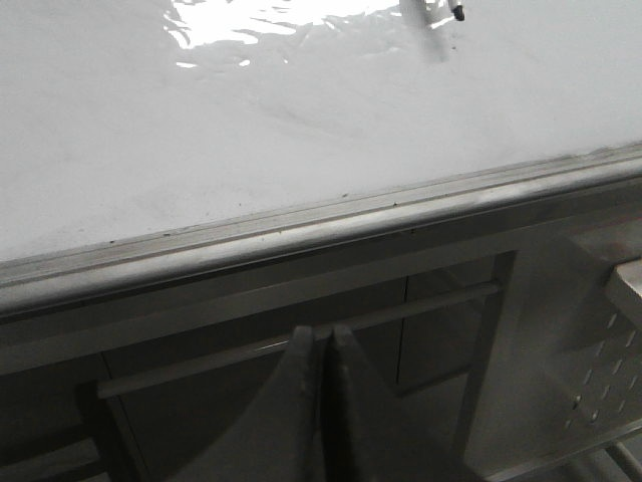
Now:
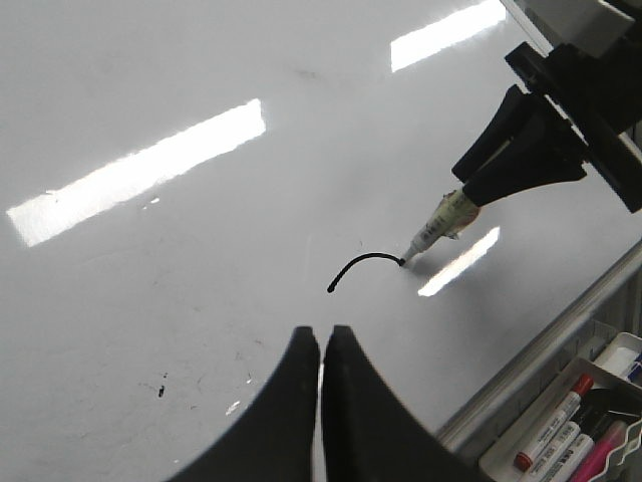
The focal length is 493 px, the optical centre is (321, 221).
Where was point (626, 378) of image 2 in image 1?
out of view
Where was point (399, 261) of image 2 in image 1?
out of view
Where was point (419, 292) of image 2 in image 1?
out of view
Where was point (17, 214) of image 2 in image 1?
out of view
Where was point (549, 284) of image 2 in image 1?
out of view
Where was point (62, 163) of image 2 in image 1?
out of view
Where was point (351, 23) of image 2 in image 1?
out of view
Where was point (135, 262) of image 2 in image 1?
out of view
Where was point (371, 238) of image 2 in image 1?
out of view
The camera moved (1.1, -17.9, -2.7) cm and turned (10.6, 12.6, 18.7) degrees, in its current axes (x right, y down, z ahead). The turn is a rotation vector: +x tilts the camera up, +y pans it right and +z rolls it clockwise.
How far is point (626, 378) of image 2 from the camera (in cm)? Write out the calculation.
Match in image 1: out of view, so can't triangulate
Depth ≈ 61.0 cm
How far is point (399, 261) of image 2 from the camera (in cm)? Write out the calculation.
Match in image 1: out of view, so can't triangulate
Depth ≈ 39.2 cm
